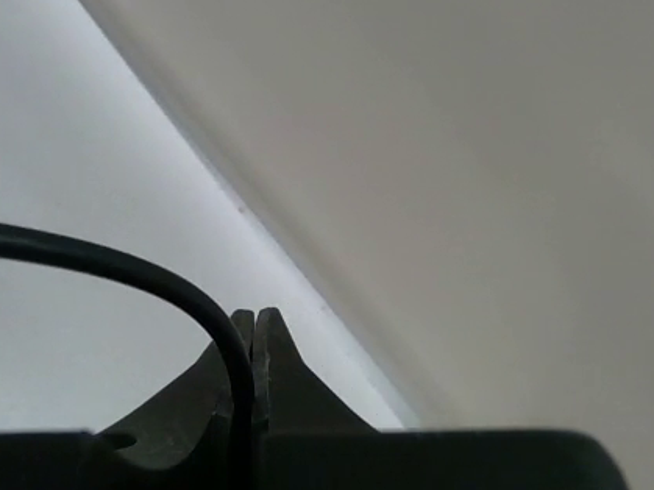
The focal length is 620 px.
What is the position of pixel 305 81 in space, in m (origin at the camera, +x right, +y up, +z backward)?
(-0.019, 0.134, -0.506)

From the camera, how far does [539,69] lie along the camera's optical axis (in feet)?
1.320

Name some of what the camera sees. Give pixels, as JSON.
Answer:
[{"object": "thin black cable", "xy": [10, 241]}]

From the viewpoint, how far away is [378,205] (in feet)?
1.770

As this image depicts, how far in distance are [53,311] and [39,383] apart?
55 millimetres

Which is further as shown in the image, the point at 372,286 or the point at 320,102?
the point at 372,286

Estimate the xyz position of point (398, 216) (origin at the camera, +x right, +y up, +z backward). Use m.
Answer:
(0.060, 0.025, -0.534)

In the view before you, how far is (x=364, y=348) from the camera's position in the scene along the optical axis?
634mm

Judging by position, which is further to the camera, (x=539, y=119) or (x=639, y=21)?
(x=539, y=119)

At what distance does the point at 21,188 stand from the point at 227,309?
0.657ft

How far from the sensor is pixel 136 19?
56.9cm

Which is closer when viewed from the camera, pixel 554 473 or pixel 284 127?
pixel 554 473

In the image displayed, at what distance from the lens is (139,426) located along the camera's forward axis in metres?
0.079

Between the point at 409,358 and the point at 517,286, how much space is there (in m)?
0.163

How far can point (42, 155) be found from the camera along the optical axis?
49.1 centimetres

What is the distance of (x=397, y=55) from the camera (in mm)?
449

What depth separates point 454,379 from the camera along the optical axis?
0.611 meters

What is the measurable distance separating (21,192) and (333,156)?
0.846ft
